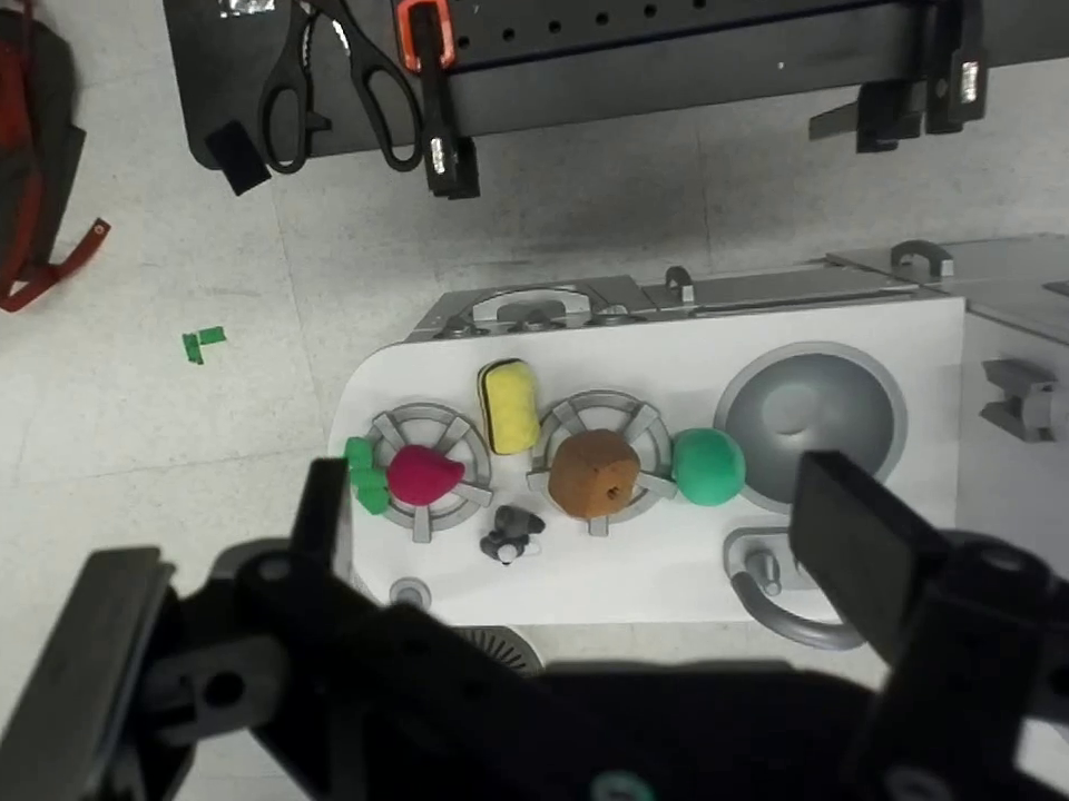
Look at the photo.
Along the camera's viewing axis, the green ball located at (709, 463) is 0.72 m out.
To fit around the green ball located at (709, 463), the fingers should spread 0.06 m.
